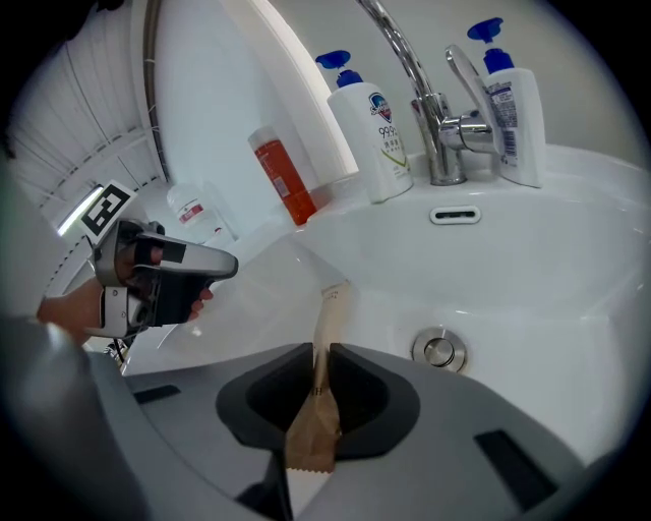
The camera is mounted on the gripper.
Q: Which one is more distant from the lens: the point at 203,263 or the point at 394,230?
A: Of the two, the point at 203,263 and the point at 394,230, the farther is the point at 394,230.
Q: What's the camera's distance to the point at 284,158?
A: From the lens, the point at 284,158 is about 25.5 cm away.
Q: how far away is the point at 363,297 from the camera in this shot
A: Looking through the camera, the point at 363,297 is about 25.4 cm away.
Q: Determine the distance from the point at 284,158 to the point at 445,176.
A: The point at 284,158 and the point at 445,176 sit about 26.7 cm from each other.
